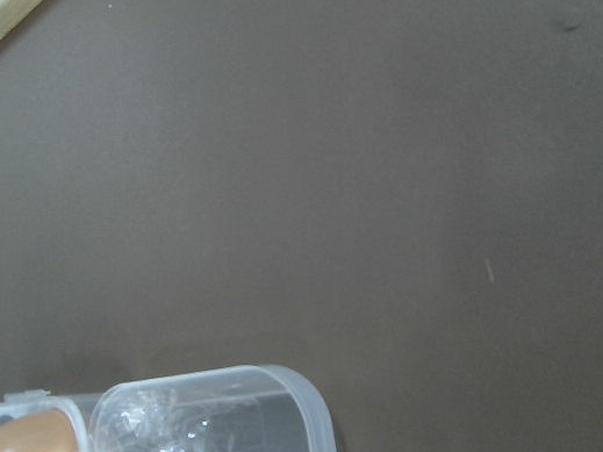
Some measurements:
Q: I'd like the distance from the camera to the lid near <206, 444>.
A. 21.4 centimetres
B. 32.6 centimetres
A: A. 21.4 centimetres
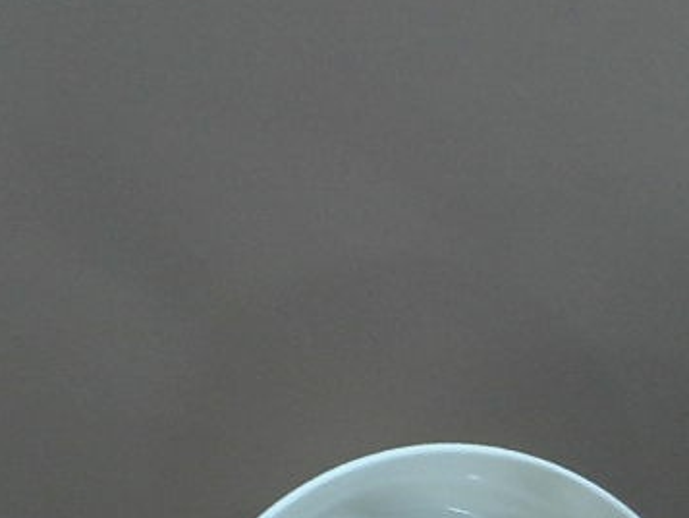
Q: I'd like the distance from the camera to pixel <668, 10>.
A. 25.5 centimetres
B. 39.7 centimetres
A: A. 25.5 centimetres
